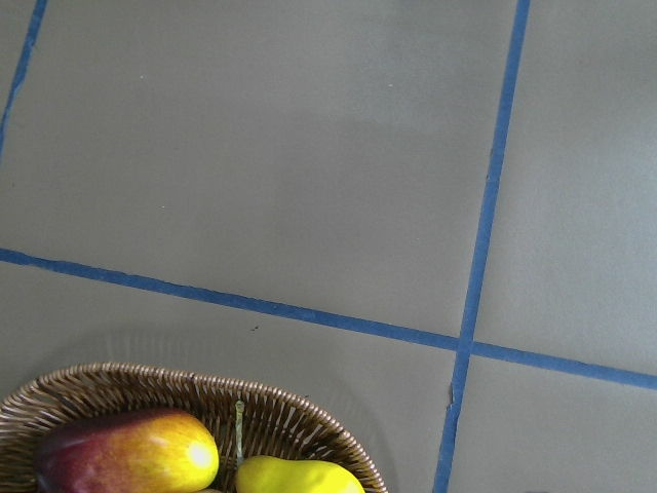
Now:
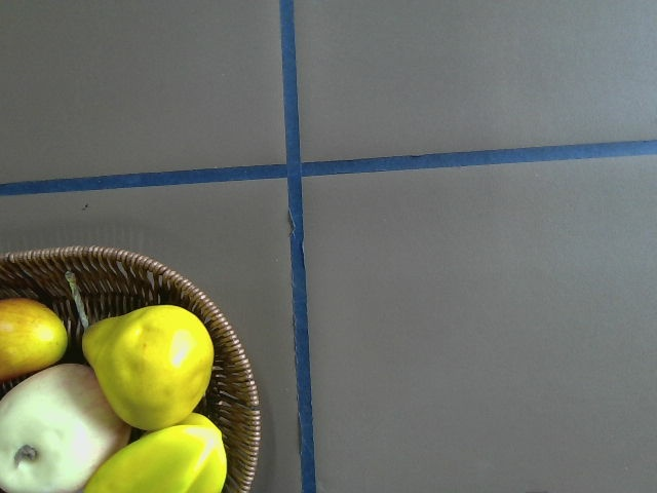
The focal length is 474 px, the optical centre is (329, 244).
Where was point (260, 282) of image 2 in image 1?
[407, 447]
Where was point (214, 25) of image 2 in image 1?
[419, 191]
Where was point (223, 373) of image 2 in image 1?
out of view
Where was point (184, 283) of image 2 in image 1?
[358, 449]
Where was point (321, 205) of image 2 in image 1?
[484, 387]
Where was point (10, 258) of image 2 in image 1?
[195, 379]
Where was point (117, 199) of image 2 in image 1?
[288, 329]
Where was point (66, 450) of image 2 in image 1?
out of view
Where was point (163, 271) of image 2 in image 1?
[340, 432]
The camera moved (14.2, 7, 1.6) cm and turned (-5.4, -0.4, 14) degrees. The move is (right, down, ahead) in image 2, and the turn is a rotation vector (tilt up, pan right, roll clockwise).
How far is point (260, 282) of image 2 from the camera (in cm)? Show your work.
Match in image 1: (407, 447)
Lens distortion: small
Without the rotation = (407, 447) rotated by (5.4, 0.4, -14) degrees = (448, 373)
Parallax in x = 448 - 260 = 188 px
Pixels from centre = 448 - 329 = 119 px
Depth = (focal length · move right - pixels from centre · move ahead) / parallax = (474 · 14.2 - 119 · 1.6) / 188 = (6730.8 - 190.4) / 188 = 6540.4 / 188 = 34.8 cm
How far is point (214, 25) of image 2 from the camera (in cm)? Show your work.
Match in image 1: (419, 191)
Lens distortion: small
Without the rotation = (419, 191) rotated by (5.4, 0.4, -14) degrees = (403, 124)
Parallax in x = 403 - 214 = 189 px
Pixels from centre = 403 - 329 = 74 px
Depth = (focal length · move right - pixels from centre · move ahead) / parallax = (474 · 14.2 - 74 · 1.6) / 189 = (6730.8 - 118.4) / 189 = 6612.4 / 189 = 35.0 cm
